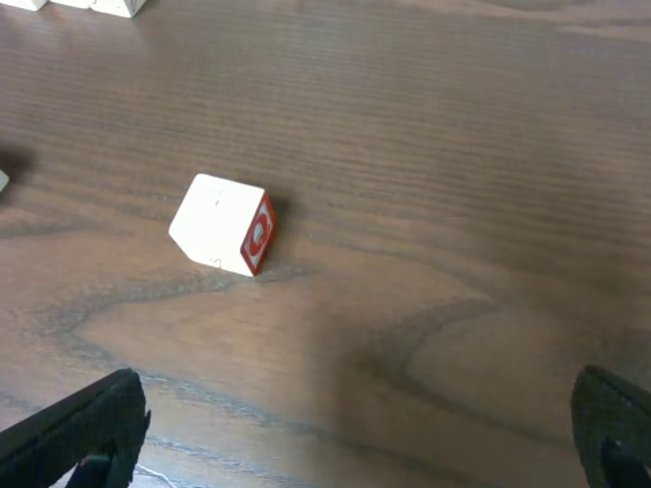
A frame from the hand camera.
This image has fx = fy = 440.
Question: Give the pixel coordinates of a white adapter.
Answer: White adapter not found

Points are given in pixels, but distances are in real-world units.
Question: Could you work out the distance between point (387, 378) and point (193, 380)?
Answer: Around 0.077 metres

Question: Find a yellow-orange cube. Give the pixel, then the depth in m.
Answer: Not visible

